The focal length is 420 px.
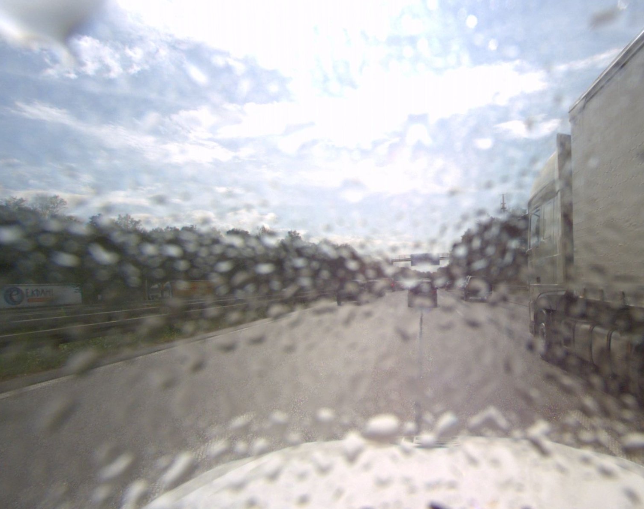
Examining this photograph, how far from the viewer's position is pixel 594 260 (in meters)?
4.71

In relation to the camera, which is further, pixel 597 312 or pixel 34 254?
pixel 34 254

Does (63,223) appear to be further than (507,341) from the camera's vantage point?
Yes

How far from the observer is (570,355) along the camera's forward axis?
6.03m

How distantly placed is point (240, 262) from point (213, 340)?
7249cm

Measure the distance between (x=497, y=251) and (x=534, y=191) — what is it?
2513 inches

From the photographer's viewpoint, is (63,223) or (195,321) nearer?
(195,321)

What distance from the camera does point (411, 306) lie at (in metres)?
23.3

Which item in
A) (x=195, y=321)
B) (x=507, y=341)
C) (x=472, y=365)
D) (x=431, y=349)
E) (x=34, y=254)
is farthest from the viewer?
(x=34, y=254)

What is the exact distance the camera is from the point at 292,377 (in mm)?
6760

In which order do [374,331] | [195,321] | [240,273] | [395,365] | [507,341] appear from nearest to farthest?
[395,365], [507,341], [374,331], [195,321], [240,273]

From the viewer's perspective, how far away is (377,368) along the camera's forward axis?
7.10 meters

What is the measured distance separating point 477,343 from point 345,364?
345 cm

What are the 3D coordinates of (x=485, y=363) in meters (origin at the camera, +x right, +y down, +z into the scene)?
(2.89, 1.89, 6.81)

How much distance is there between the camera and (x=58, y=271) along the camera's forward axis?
7667 cm

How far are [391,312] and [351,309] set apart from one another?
13.5 ft

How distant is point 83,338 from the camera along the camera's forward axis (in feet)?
33.6

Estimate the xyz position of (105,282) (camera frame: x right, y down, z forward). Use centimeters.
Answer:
(-2446, 349, 5665)

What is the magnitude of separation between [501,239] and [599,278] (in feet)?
221

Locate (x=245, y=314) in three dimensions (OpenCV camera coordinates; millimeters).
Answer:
(-3009, 2529, 18822)

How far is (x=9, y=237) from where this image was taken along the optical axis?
2754 inches

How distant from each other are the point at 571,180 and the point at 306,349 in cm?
647

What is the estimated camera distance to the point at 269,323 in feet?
53.7
